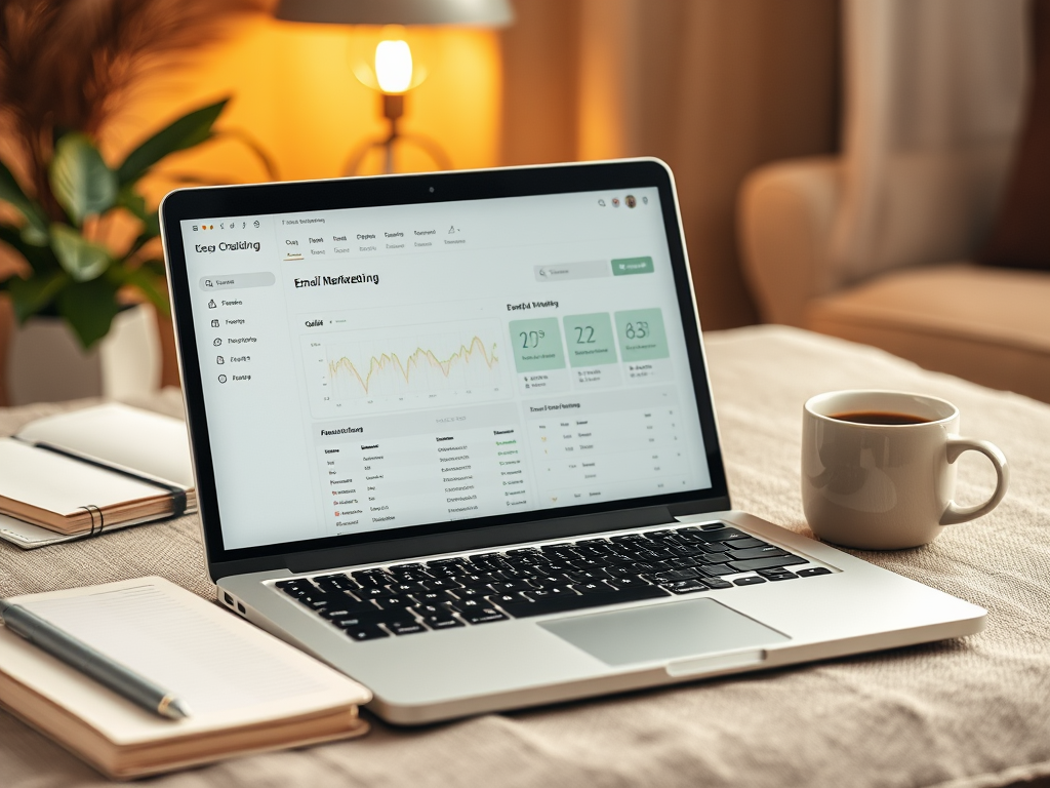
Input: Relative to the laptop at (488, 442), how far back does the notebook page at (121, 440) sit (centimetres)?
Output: 14.4cm
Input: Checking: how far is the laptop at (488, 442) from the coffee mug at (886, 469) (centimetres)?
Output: 18.6cm
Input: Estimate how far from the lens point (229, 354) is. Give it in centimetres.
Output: 88.1cm
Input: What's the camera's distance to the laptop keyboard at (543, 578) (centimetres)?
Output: 85.1cm
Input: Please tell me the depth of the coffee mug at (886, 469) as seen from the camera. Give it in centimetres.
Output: 91.3cm
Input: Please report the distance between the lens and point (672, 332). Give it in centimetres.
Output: 96.4cm
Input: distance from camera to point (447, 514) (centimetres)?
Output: 89.8cm
